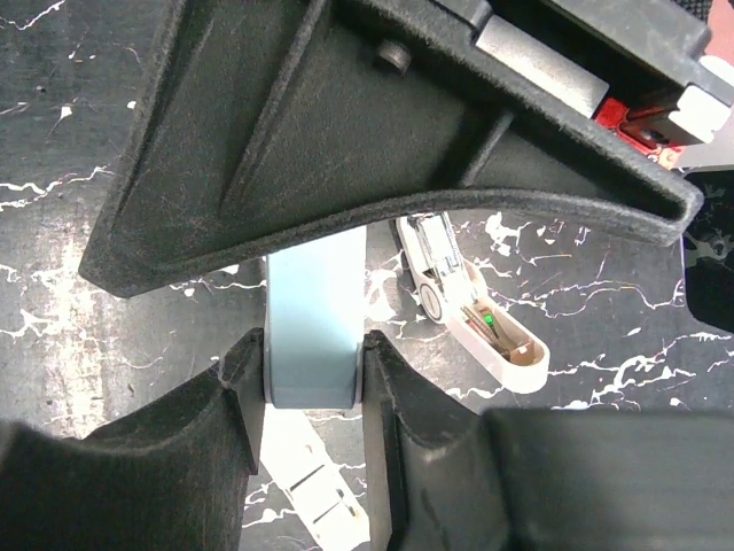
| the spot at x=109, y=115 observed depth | 22.3 cm |
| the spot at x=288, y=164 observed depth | 9.9 cm |
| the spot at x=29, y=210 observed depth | 21.4 cm |
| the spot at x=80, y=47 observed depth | 21.8 cm |
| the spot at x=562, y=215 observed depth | 9.2 cm |
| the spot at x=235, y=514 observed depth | 9.3 cm |
